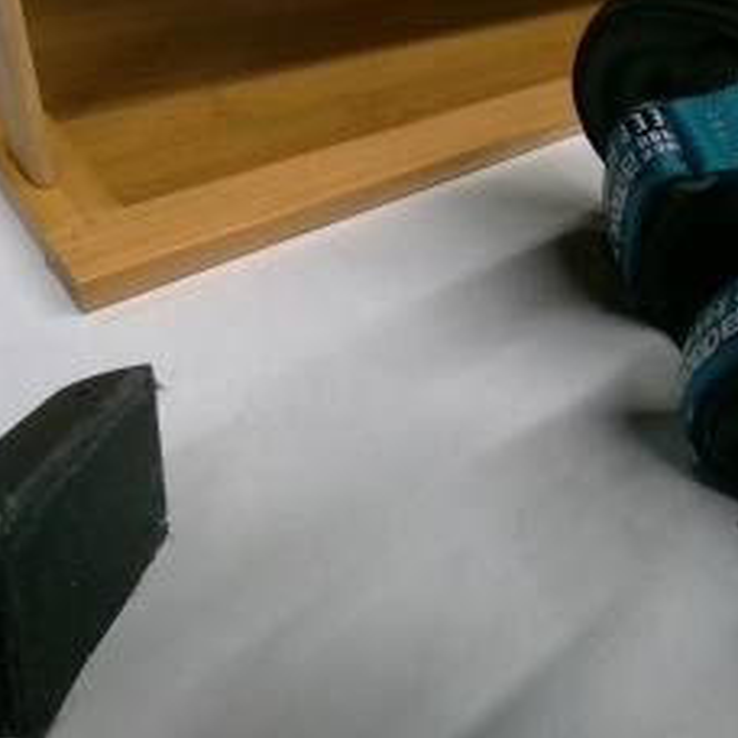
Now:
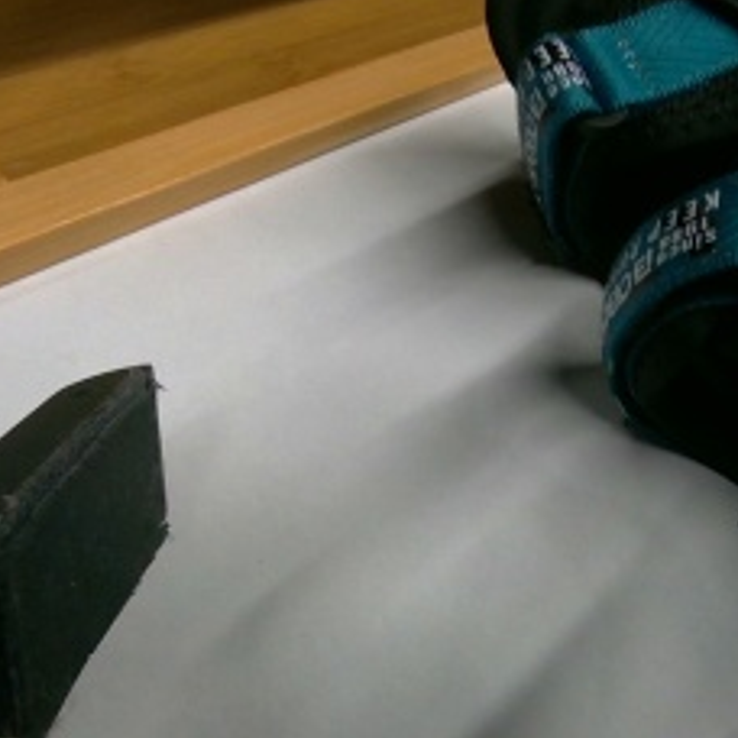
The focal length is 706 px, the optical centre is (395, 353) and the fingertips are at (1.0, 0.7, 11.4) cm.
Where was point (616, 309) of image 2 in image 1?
[701, 361]
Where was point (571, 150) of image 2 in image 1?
[659, 210]
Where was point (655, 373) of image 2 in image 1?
[734, 425]
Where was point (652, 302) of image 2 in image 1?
out of view
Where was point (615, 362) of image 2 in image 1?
[695, 411]
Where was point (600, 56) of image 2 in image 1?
[691, 125]
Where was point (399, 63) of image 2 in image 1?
[479, 113]
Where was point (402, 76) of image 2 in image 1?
[482, 125]
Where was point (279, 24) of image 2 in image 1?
[365, 71]
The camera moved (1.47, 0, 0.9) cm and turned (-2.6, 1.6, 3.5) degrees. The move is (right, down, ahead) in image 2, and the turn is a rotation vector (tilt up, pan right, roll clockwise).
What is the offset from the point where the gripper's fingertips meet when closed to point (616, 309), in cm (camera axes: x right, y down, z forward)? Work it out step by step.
Match in image 1: (701, 361)
Lens distortion: small
Without the rotation = (701, 361) rotated by (2.6, -1.6, -3.5) degrees = (677, 311)
Parallax in x = 677 - 616 = 61 px
Pixels from centre = 677 - 395 = 282 px
Depth = (focal length * move right - pixels from centre * move ahead) / parallax = (706 * 1.47 - 282 * 0.9) / 61 = (1037.82 - 253.8) / 61 = 784.02 / 61 = 12.9 cm
Right of the camera = (x - centre x) * depth / focal length = (616 - 395) * 12.9 / 706 = 4.0 cm
Down from the camera = (y - centre y) * depth / focal length = (309 - 353) * 12.9 / 706 = -0.8 cm
Offset = (right, down, depth) - fingertips = (4.0, -0.8, 12.9) - (1.0, 0.7, 11.4) = (3.0, -1.5, 1.5) cm
Would the fingertips close on that exact spot? no
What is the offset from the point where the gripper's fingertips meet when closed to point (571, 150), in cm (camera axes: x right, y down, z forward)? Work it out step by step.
Match in image 1: (659, 210)
Lens distortion: small
Without the rotation = (659, 210) rotated by (2.6, -1.6, -3.5) degrees = (629, 163)
Parallax in x = 629 - 571 = 58 px
Pixels from centre = 629 - 395 = 234 px
Depth = (focal length * move right - pixels from centre * move ahead) / parallax = (706 * 1.47 - 234 * 0.9) / 58 = (1037.82 - 210.6) / 58 = 827.22 / 58 = 14.3 cm
Right of the camera = (x - centre x) * depth / focal length = (571 - 395) * 14.3 / 706 = 3.6 cm
Down from the camera = (y - centre y) * depth / focal length = (150 - 353) * 14.3 / 706 = -4.1 cm
Offset = (right, down, depth) - fingertips = (3.6, -4.1, 14.3) - (1.0, 0.7, 11.4) = (2.6, -4.8, 2.9) cm
Would the fingertips close on that exact spot? no
